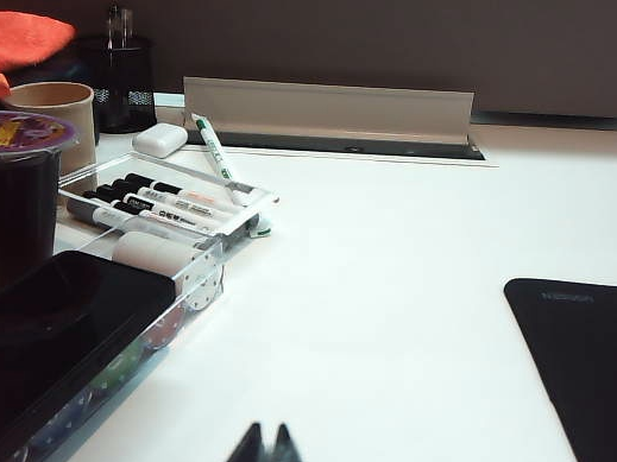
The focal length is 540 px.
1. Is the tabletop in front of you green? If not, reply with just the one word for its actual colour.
White
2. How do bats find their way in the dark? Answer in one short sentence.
Many bats use echolocation, listening for the echoes of their own calls.
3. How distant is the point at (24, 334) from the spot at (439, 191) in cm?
40.2 centimetres
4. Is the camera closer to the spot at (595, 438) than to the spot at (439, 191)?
yep
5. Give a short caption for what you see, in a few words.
Markers and cups on a white desk
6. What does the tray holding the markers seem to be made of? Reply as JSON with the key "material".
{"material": "clear plastic"}
